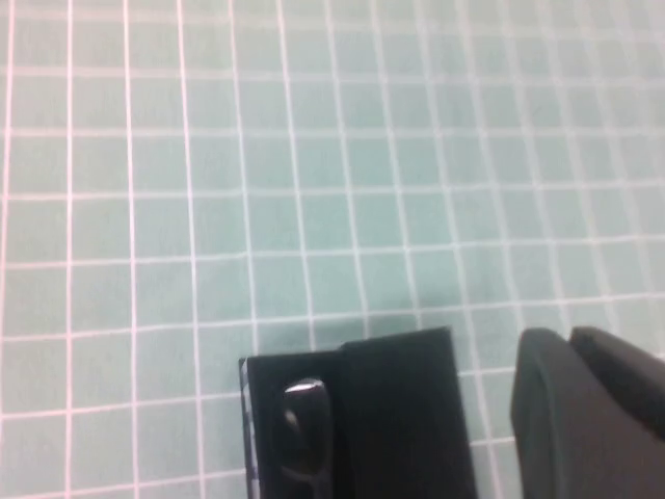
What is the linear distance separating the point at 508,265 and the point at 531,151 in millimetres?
114

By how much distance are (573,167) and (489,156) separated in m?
0.08

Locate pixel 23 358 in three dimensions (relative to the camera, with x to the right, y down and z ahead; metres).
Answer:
(-0.197, 0.061, 0.407)

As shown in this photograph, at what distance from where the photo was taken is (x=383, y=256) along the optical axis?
19.36 inches

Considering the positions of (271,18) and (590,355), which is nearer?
(590,355)

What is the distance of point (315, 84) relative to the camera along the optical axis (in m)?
0.53

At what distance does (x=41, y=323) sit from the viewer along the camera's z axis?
0.42 metres

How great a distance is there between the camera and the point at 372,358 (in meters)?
0.41

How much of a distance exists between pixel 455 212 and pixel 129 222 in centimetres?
26.0

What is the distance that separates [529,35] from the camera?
606 mm

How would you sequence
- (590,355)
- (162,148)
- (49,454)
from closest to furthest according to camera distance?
(590,355) → (49,454) → (162,148)

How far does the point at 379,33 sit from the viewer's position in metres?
0.56

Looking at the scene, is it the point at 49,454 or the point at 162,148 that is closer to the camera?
the point at 49,454

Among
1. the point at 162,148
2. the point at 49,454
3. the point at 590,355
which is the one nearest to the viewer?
the point at 590,355

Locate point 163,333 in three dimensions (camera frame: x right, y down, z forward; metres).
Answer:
(-0.114, 0.048, 0.433)

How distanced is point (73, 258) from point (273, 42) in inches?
9.44

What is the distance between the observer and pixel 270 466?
1.249 feet

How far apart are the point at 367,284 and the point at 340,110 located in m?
0.15

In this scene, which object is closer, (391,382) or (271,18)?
(391,382)

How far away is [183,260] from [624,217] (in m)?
0.39

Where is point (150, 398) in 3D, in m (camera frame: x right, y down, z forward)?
(-0.120, 0.090, 0.421)

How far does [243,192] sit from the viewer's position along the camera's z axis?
47.5 cm

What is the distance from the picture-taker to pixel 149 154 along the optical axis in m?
0.47
